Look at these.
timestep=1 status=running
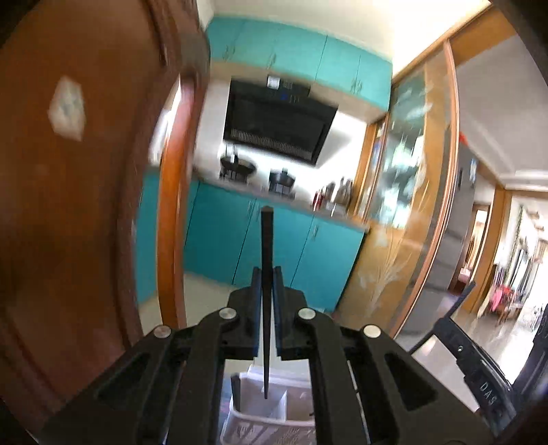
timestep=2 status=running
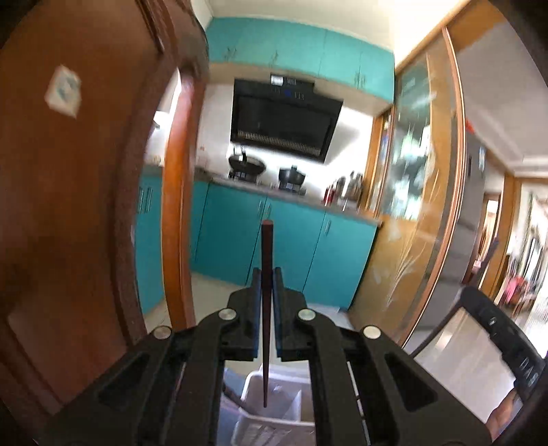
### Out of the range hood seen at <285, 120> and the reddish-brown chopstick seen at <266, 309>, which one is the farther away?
range hood

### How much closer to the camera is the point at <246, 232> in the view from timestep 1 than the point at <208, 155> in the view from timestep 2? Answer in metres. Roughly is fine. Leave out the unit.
0.4

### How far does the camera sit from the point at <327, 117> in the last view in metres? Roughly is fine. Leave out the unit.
1.5

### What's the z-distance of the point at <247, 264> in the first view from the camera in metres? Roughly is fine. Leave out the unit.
1.5

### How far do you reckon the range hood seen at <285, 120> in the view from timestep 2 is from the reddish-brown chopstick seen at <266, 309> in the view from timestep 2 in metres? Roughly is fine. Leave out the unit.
1.7

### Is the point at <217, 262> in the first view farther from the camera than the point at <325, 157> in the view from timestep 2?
No

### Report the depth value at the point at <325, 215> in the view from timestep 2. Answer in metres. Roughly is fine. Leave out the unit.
1.4

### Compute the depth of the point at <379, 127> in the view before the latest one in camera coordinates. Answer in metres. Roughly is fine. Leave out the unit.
1.6

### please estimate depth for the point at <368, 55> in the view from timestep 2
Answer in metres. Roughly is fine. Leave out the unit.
1.2

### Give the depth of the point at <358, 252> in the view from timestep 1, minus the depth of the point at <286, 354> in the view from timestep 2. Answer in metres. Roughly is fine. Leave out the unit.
1.4

